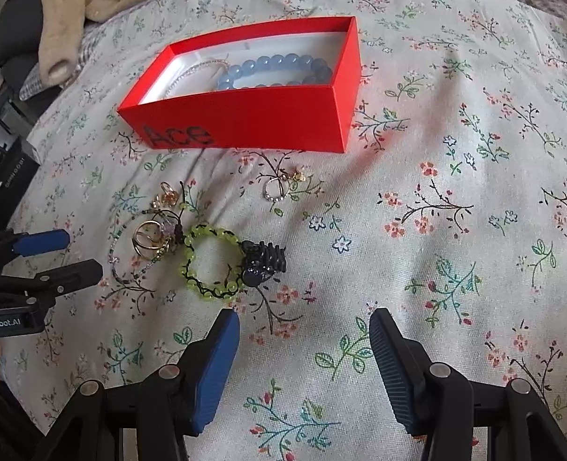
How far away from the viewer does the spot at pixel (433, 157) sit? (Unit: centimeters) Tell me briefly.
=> 16.1 centimeters.
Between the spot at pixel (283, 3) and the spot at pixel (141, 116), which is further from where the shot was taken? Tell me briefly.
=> The spot at pixel (283, 3) is further away.
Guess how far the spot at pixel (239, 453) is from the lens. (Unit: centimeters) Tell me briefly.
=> Looks like 11.3 centimeters.
